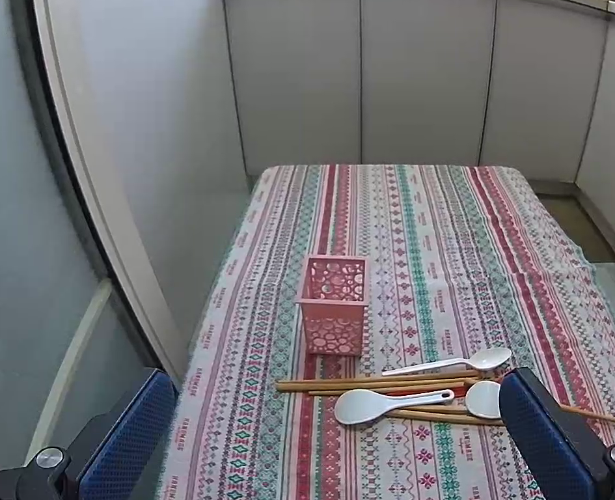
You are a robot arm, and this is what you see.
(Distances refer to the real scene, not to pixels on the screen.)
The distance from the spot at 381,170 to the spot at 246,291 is 44 cm.
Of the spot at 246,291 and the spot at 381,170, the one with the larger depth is the spot at 381,170.
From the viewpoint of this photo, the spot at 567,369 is 42 cm away.
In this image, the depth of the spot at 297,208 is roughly 76 cm.
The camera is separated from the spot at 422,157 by 128 cm.
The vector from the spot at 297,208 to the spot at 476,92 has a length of 77 cm.
